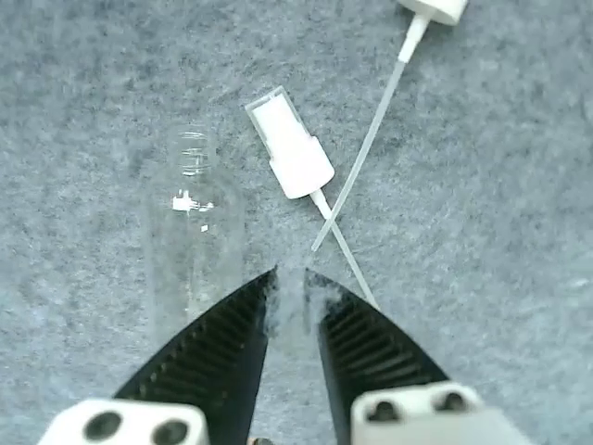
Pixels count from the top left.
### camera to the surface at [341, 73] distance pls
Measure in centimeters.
16.7 centimeters.

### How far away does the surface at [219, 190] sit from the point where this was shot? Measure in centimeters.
19.1 centimeters.

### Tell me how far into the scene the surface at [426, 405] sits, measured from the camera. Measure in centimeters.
7.7 centimeters.

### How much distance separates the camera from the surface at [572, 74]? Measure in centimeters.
16.2 centimeters.

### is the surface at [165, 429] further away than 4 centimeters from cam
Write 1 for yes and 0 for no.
1

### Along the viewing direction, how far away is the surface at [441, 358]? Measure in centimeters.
22.9 centimeters.

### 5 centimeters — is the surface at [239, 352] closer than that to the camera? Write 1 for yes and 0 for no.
0

